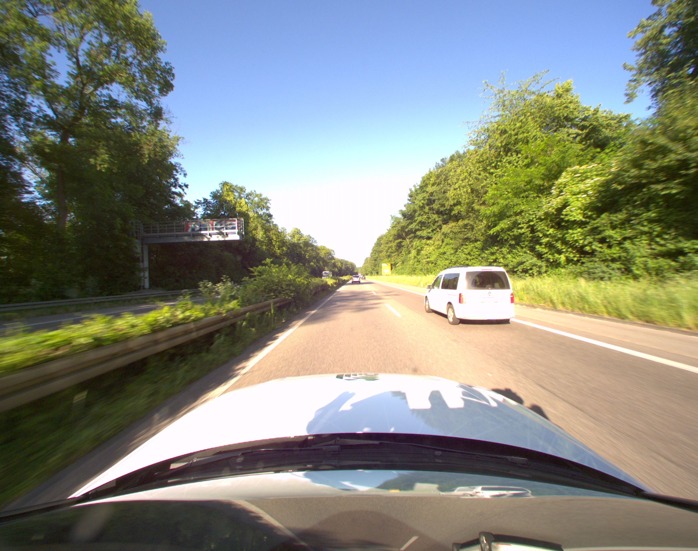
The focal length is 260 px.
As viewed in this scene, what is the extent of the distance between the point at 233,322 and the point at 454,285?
6.25 m

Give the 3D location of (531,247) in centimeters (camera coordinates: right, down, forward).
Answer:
(1192, -178, 1747)

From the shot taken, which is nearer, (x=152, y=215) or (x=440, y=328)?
(x=440, y=328)

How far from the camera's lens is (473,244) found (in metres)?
25.5

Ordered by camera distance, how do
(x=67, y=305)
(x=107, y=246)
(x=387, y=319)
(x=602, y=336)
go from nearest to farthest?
(x=602, y=336) < (x=387, y=319) < (x=67, y=305) < (x=107, y=246)

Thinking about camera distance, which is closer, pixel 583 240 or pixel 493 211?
pixel 583 240

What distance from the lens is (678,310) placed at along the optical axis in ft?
22.8

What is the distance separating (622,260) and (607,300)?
14.3 feet

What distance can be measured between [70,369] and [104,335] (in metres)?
0.43

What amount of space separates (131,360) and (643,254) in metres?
16.4

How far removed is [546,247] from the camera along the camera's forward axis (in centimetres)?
1605

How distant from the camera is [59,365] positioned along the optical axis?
2.51m

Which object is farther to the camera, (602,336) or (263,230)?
(263,230)

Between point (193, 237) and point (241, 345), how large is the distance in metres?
22.1

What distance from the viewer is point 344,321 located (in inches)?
347

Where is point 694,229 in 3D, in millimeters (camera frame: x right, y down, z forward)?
(12086, -1564, 9275)

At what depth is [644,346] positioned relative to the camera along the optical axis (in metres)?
5.38

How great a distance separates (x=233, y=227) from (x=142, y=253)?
8.24m

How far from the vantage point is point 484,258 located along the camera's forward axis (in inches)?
945

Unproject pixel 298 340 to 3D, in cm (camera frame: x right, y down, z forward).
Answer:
(-133, 159, 627)

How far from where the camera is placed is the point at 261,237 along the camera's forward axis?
69606 millimetres

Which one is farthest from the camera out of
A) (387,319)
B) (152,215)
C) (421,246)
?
(421,246)

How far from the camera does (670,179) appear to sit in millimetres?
9784
